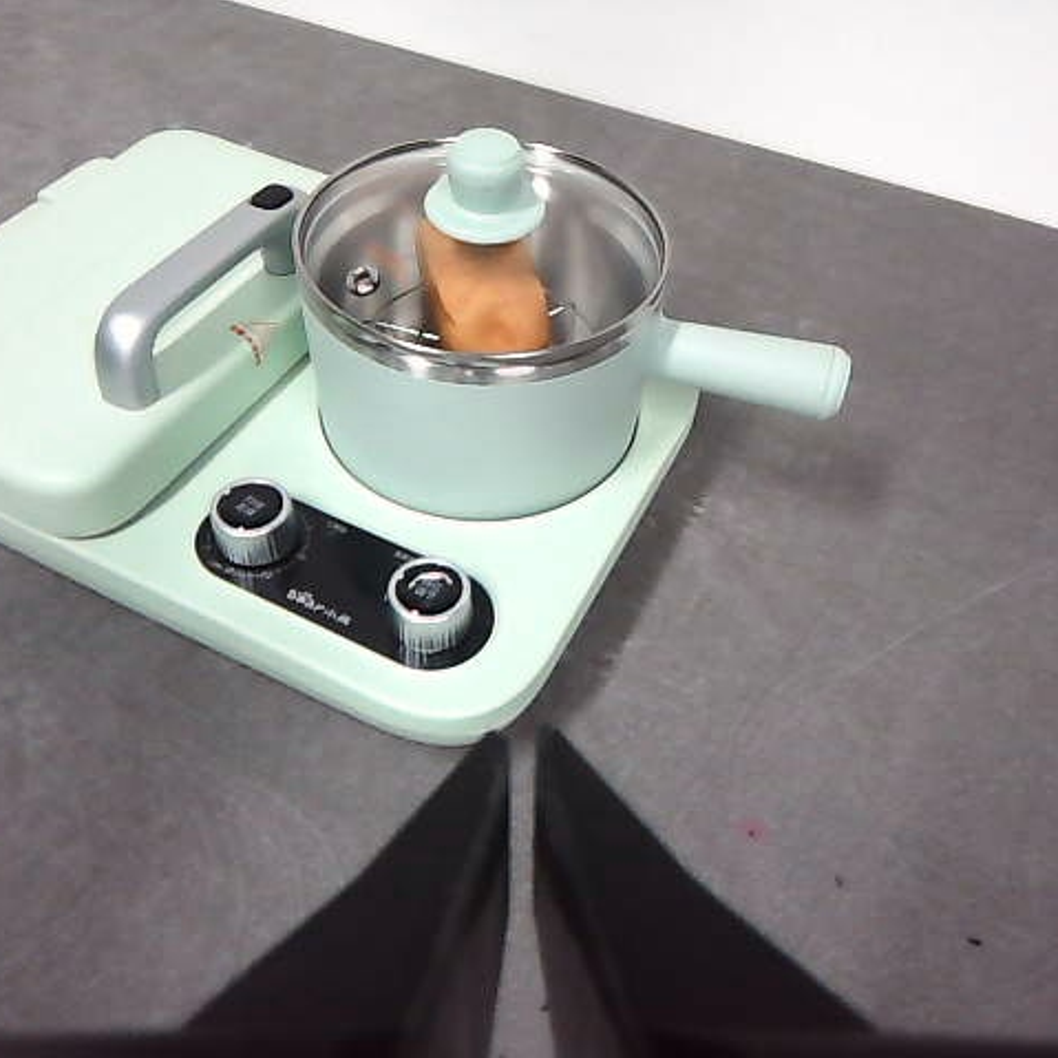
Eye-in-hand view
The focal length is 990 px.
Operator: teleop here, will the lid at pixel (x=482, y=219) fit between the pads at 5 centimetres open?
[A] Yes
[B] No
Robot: [B]
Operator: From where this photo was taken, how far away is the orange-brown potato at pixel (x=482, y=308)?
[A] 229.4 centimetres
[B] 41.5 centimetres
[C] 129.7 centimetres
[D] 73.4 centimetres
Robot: [B]
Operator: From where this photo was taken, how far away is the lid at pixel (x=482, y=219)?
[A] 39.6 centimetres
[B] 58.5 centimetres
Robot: [A]
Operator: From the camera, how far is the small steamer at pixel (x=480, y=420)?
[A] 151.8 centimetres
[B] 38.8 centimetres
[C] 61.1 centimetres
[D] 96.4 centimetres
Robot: [B]
